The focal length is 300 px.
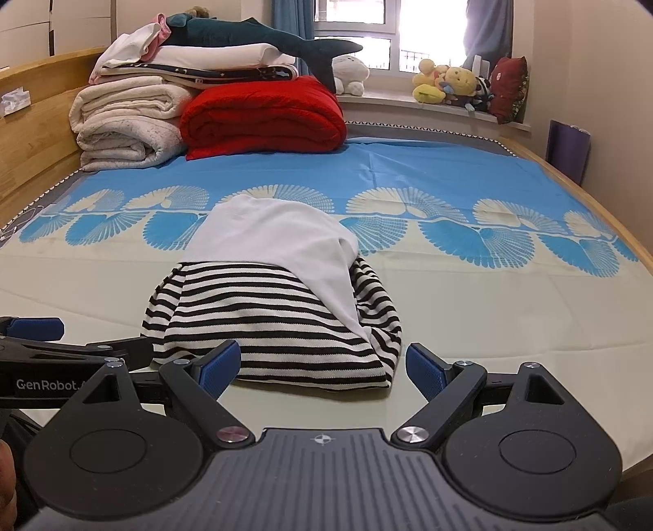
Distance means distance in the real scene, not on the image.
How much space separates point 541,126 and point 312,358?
1.571m

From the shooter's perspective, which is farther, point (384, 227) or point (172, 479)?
point (384, 227)

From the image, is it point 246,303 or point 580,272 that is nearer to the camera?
point 246,303

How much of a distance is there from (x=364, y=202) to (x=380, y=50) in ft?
5.870

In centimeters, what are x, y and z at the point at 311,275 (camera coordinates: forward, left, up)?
(36.4, 1.5, 0.7)

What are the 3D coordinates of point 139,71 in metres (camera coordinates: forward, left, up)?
(0.826, 0.733, 0.833)

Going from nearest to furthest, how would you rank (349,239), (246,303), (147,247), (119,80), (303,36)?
(246,303) → (349,239) → (147,247) → (119,80) → (303,36)

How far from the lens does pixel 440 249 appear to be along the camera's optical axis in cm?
52.5

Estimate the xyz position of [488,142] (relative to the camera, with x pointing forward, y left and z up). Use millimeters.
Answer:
(1206, -796, 671)

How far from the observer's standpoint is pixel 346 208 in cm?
64.6

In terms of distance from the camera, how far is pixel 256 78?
2.967 ft

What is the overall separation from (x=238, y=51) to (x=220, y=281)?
3.231 ft

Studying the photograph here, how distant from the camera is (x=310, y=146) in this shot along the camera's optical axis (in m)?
0.960

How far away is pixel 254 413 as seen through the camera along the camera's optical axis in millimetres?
292

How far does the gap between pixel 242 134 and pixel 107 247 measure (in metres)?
0.621

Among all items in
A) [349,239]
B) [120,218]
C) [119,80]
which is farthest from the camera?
[119,80]

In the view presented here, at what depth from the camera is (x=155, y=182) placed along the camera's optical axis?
83.0cm

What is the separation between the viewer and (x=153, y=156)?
93.6cm

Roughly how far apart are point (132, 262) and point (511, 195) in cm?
97.5

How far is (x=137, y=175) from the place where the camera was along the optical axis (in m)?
0.899

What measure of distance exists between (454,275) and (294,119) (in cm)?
73.8

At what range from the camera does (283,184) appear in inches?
29.90

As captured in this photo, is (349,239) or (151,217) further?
(151,217)
